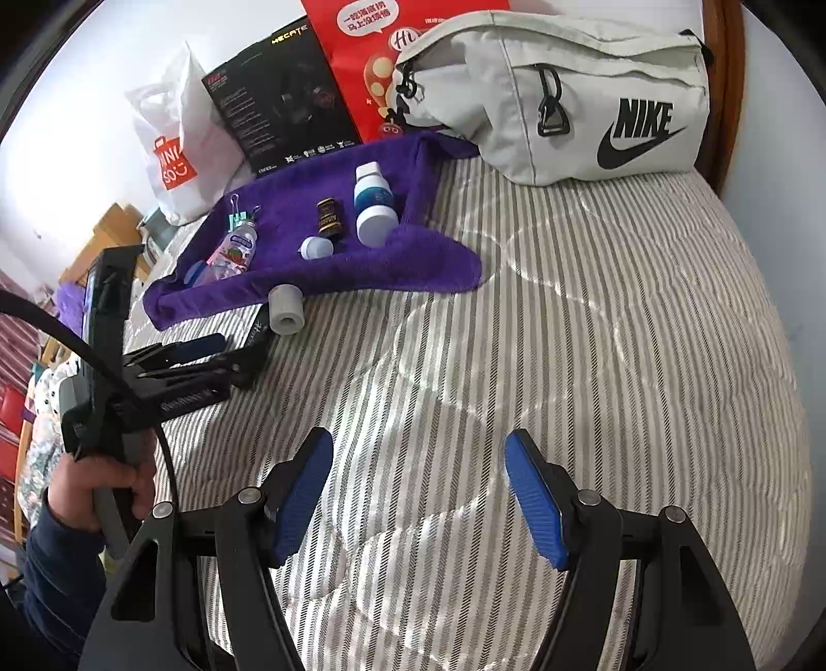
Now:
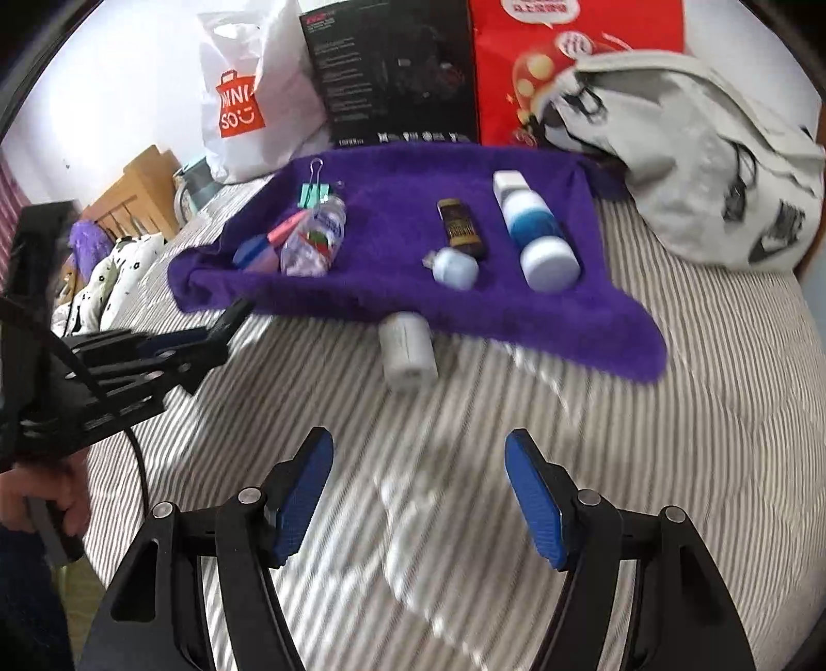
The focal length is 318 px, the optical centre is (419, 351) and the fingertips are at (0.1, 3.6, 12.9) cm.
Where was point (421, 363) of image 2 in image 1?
[290, 312]
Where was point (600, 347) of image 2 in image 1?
[411, 275]
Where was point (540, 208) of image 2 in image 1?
[375, 186]
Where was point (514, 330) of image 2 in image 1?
[351, 279]
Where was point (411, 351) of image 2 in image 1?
[282, 306]
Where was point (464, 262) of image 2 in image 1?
[319, 241]
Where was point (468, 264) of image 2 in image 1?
[322, 242]
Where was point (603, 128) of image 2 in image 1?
[424, 103]
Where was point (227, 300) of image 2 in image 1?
[186, 311]
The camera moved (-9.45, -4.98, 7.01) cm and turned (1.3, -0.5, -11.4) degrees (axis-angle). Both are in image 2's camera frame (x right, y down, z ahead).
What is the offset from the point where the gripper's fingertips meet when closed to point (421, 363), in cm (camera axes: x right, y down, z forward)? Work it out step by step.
Same point in image 1: (290, 312)
Lens distortion: too large to triangulate
Depth ≈ 15.9 cm
Right of the camera = (x - centre x) × depth / focal length = (421 - 419) × 15.9 / 318 = 0.1 cm
Down from the camera = (y - centre y) × depth / focal length = (363 - 351) × 15.9 / 318 = 0.6 cm
Offset = (right, down, depth) - fingertips = (0.1, 0.6, 15.9) - (0.1, 3.6, 12.9) = (0.0, -3.0, 3.0) cm
Is that point where the fingertips would close? no
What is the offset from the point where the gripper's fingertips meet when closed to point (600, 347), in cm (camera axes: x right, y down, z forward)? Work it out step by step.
Same point in image 1: (411, 275)
Lens distortion: too large to triangulate
Depth ≈ 15.1 cm
Right of the camera ≈ 9.7 cm
Down from the camera ≈ -0.2 cm
Offset = (right, down, depth) - fingertips = (9.7, -0.2, 15.1) - (0.1, 3.6, 12.9) = (9.6, -3.8, 2.2) cm
Is that point where the fingertips would close? no
